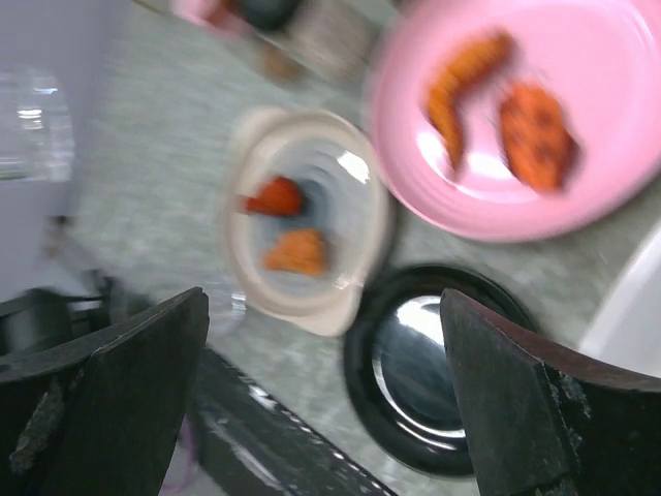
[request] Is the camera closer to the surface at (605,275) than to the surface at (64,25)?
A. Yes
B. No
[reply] A
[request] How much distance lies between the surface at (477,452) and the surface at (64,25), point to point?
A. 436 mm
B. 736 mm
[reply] B
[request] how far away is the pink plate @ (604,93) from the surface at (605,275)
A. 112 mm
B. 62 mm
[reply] A
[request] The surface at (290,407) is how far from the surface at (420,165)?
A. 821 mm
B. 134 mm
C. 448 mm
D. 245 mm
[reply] D
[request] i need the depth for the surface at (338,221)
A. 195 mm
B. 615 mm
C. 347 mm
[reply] C
